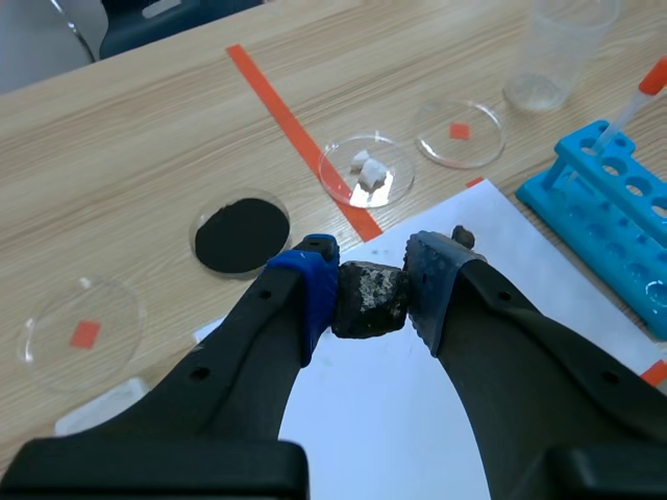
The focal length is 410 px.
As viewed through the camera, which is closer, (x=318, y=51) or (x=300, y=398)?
(x=300, y=398)

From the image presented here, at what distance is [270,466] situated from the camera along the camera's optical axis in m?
0.05

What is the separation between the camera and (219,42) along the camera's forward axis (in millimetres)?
508

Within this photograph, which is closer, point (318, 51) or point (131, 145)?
point (131, 145)

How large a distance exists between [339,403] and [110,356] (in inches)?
7.10

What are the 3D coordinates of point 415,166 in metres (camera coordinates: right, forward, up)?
(0.077, 0.402, 0.090)

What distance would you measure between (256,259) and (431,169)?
19.0 cm

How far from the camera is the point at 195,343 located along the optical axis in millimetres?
318

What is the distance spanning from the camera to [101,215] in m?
0.38

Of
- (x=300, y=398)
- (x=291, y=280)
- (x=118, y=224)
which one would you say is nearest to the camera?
(x=291, y=280)

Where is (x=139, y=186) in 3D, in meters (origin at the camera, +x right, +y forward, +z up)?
(-0.194, 0.399, 0.069)

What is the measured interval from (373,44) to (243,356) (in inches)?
19.96

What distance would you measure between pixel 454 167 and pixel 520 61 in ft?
0.42

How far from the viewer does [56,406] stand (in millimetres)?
298

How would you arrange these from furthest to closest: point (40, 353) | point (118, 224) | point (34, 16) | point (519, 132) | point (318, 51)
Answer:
point (34, 16) → point (318, 51) → point (519, 132) → point (118, 224) → point (40, 353)

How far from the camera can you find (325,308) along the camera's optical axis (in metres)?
0.13

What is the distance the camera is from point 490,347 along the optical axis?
9.8 cm

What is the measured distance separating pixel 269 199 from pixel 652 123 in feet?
1.33

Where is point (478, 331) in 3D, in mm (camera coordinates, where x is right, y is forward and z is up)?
(36, 103, -19)

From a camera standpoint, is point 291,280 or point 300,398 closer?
point 291,280

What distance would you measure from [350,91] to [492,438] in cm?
42.8

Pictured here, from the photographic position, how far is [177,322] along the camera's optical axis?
328 mm

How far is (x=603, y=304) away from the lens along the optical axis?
0.33m
